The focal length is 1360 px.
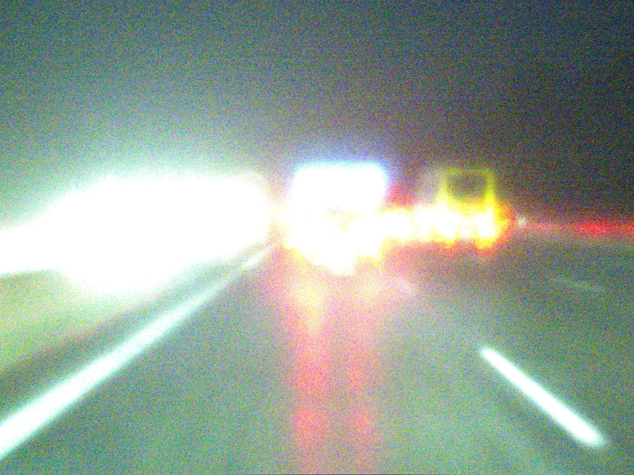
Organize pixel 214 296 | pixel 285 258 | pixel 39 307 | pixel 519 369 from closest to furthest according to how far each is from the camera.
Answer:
pixel 519 369 < pixel 39 307 < pixel 214 296 < pixel 285 258

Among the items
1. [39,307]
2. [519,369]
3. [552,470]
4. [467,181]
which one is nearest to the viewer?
[552,470]

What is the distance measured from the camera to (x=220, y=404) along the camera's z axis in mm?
10754

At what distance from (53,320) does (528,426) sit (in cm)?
757

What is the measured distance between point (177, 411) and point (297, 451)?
5.93ft

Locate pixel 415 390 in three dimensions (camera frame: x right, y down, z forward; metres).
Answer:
(0.86, 1.33, 11.85)

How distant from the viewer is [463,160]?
69.4 metres

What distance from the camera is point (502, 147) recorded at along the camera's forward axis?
69.4 metres

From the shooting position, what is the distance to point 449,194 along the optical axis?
228 feet

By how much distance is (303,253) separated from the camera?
28932mm

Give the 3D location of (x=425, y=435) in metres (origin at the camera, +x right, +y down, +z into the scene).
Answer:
(0.76, 1.38, 9.49)

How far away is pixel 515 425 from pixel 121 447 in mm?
2957

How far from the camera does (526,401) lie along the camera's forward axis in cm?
1173

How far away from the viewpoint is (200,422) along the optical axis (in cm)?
988

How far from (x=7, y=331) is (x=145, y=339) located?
304 cm

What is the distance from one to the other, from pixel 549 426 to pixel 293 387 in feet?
9.84

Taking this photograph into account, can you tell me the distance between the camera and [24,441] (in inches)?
361

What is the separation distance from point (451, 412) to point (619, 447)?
1875mm

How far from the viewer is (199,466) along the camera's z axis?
27.2 feet

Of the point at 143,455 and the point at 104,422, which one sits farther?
the point at 104,422

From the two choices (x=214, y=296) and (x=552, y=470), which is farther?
(x=214, y=296)

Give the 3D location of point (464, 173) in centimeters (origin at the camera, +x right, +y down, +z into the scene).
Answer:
(753, -327, 6940)

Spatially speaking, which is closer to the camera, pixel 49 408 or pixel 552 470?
pixel 552 470
